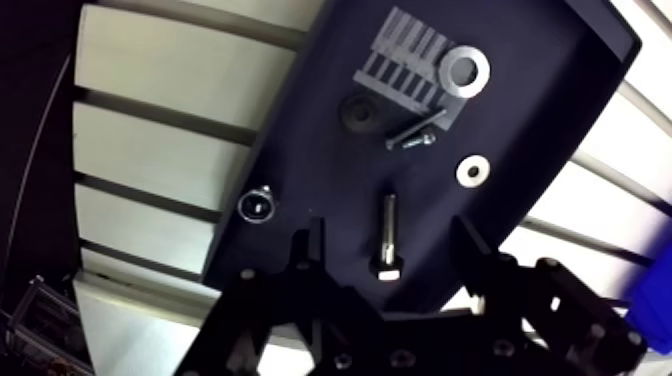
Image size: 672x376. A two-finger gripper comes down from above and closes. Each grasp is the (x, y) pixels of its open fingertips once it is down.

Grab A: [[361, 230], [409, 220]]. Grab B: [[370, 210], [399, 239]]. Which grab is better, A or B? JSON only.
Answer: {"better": "A", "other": "slips"}

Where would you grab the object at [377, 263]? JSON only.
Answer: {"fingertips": [[352, 236], [417, 224]]}

